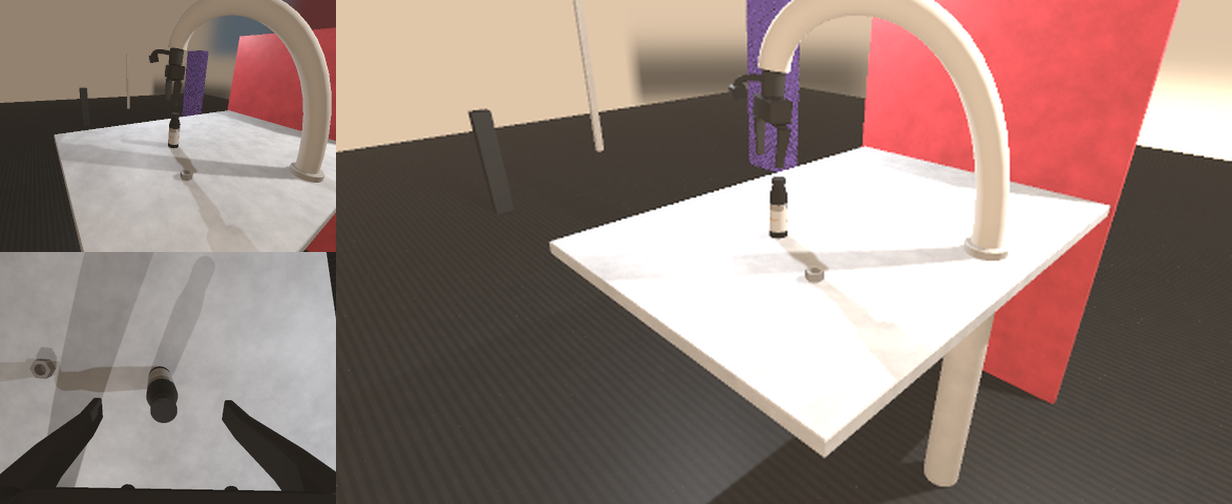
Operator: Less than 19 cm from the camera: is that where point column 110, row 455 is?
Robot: No.
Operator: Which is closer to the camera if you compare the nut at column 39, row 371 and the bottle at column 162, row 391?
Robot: bottle
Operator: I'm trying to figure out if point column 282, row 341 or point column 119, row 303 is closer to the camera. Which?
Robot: point column 119, row 303
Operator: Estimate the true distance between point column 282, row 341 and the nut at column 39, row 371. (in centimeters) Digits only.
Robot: 43.7
